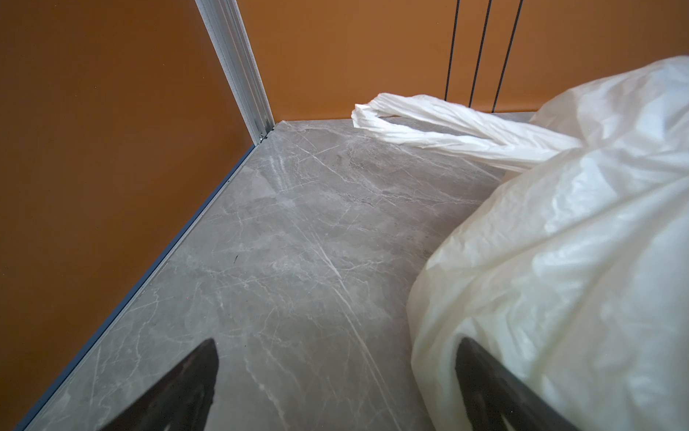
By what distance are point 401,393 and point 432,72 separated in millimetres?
396

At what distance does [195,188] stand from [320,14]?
0.977 ft

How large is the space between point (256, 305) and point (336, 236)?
0.09 meters

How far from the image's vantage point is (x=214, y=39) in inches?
14.62

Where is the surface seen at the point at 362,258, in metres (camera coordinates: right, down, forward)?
(0.016, 0.036, 0.224)

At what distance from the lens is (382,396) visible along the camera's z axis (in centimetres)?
15.3

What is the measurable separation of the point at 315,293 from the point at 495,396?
15.1cm

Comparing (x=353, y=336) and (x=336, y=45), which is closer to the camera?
(x=353, y=336)

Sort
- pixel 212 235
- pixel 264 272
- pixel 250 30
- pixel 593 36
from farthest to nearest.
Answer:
pixel 250 30
pixel 593 36
pixel 212 235
pixel 264 272

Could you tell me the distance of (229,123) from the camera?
399 millimetres

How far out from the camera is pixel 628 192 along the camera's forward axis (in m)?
0.08

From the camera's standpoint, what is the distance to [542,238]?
9.2cm

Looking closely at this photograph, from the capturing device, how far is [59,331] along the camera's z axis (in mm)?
201

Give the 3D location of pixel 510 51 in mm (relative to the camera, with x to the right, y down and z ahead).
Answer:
(229, -213, 343)

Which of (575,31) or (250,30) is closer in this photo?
(575,31)

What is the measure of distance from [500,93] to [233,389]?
0.47m

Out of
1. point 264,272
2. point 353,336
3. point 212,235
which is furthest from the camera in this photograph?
point 212,235

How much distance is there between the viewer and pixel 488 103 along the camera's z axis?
1.280 ft

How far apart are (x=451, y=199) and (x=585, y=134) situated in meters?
0.16

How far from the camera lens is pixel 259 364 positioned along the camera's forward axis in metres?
0.17

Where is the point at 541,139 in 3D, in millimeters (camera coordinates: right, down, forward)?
(81, -29, 102)

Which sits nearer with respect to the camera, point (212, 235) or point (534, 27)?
point (212, 235)

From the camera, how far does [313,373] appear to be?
0.17 meters
